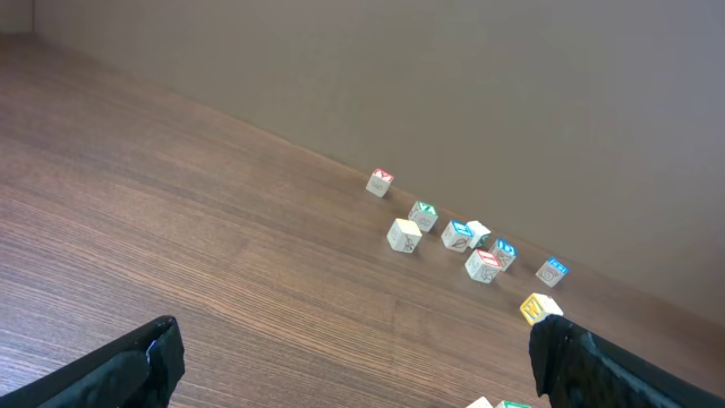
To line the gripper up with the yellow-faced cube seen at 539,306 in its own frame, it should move 21.6 centimeters right and 23.6 centimeters down.
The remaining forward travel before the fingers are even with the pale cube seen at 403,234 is 32.6 centimeters.
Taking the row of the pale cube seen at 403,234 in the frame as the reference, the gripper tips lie below it.
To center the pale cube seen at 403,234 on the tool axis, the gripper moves 5.1 centimeters right and 16.3 centimeters down.
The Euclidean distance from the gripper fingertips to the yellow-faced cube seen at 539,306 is 42.2 centimeters.
